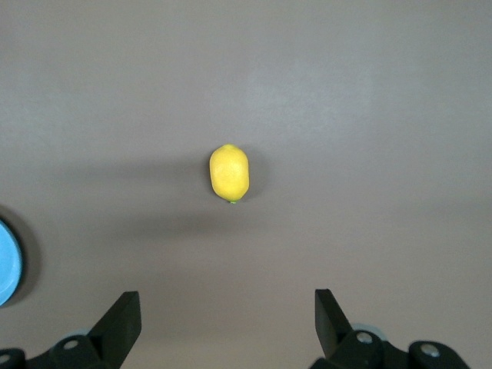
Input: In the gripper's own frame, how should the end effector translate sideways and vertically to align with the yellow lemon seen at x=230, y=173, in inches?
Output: left 0.5 in, up 1.8 in
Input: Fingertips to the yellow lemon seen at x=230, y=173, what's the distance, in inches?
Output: ~10.9 in
